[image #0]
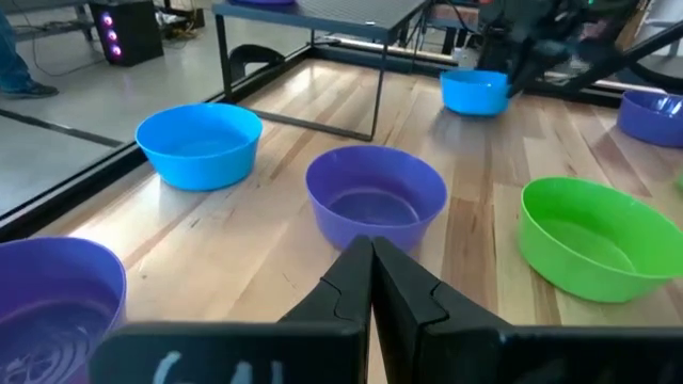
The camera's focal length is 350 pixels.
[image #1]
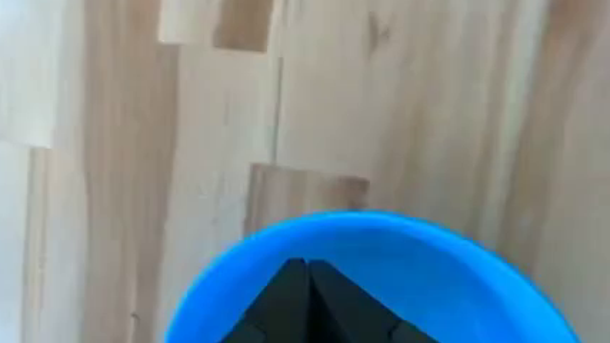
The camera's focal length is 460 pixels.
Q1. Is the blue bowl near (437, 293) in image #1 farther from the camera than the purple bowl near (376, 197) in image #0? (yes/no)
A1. No.

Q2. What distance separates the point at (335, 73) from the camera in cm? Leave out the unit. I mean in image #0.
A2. 62.0

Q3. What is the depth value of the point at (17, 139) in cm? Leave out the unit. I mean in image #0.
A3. 175.7

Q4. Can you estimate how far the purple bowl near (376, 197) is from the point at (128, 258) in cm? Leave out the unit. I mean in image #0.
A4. 21.4

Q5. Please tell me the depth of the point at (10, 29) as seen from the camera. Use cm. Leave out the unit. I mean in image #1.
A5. 18.4

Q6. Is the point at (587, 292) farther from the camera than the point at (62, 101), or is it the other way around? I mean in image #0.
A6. point at (62, 101)

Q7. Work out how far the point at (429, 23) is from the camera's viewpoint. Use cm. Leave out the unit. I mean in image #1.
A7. 15.3

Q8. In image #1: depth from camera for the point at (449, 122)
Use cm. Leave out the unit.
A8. 15.2

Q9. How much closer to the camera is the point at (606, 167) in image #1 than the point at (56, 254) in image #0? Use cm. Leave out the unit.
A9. 7.4

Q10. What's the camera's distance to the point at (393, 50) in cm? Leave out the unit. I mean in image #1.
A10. 15.5

